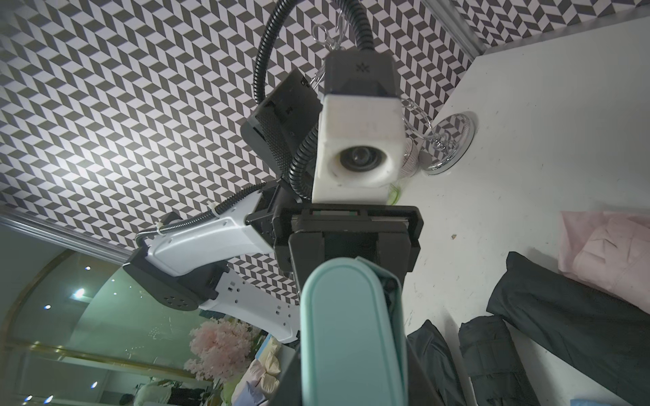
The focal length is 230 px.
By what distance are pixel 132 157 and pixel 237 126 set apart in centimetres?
27.2

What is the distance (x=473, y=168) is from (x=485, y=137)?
0.217 ft

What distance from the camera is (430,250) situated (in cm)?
44.0

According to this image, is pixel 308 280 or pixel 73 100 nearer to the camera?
pixel 308 280

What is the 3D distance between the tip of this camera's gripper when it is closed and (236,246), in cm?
24.6

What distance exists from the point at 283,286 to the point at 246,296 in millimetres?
406

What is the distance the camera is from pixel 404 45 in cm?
56.2

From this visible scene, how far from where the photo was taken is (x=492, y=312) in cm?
29.3

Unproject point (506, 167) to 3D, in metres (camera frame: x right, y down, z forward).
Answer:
(0.282, -0.067, 0.381)

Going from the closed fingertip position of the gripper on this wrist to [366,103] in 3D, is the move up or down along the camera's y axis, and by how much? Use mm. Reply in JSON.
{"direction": "up", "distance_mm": 90}

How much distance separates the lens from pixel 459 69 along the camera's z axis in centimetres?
60.2

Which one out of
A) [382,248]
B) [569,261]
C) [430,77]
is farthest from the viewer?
[430,77]

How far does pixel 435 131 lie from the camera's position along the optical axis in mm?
568

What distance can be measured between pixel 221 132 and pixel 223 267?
0.342 meters

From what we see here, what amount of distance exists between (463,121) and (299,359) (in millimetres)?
570

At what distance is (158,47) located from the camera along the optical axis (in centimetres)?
49.0

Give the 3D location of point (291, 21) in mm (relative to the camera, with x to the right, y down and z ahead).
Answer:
(-105, -398, 510)

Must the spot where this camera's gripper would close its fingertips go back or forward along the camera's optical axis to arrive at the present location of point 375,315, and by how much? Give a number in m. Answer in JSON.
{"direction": "back", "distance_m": 0.024}

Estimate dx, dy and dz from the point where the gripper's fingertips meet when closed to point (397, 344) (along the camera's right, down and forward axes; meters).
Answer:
(0.020, -0.008, -0.017)

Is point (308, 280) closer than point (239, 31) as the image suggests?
Yes

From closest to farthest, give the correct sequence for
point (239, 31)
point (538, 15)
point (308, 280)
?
point (308, 280) < point (538, 15) < point (239, 31)

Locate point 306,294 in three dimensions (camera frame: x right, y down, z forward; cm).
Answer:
(-1.0, 2.6, 7.5)

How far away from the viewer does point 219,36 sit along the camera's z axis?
19.62 inches

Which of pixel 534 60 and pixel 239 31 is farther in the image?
pixel 239 31

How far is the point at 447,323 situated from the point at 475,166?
0.901ft

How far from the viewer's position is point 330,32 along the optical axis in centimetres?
52.9

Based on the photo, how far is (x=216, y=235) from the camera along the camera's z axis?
297mm
